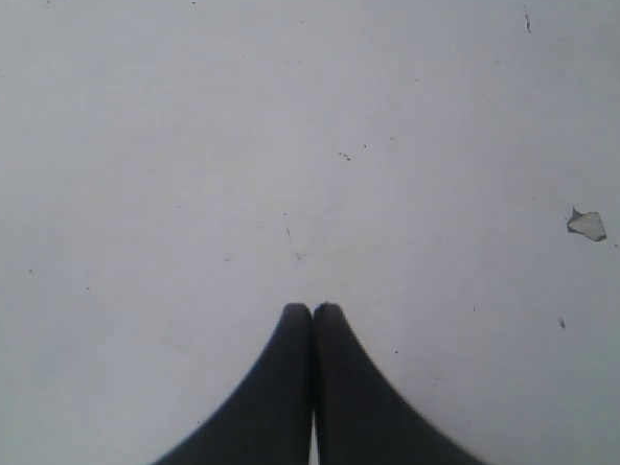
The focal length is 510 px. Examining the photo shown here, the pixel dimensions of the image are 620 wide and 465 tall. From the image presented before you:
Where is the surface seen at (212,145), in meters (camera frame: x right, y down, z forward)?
(-0.056, -0.050, 0.295)

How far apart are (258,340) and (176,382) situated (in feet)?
0.123

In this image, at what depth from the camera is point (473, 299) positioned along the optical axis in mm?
247

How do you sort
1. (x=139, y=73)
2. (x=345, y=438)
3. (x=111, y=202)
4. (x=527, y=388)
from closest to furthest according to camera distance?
(x=345, y=438), (x=527, y=388), (x=111, y=202), (x=139, y=73)

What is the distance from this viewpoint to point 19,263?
241 millimetres

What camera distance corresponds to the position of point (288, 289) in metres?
0.242

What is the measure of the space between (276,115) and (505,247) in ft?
0.502

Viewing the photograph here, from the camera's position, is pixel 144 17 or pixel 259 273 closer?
pixel 259 273

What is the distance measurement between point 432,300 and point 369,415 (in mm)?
177

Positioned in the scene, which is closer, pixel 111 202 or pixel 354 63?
pixel 111 202

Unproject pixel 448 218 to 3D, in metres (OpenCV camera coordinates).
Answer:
(0.073, -0.007, 0.275)

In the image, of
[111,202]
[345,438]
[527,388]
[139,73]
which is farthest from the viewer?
[139,73]

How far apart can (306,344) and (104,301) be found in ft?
0.539

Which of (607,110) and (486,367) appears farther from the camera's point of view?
(607,110)

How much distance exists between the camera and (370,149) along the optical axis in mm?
303

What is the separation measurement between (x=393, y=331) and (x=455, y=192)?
0.096 m

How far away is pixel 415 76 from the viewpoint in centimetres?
35.0

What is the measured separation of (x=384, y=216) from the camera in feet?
0.895

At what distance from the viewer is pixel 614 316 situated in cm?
24.7

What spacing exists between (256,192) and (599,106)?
240mm

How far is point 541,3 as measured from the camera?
0.420 meters

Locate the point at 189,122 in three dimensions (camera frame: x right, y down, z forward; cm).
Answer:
(-7.2, -6.6, 30.6)

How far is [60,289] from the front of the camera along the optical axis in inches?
9.22
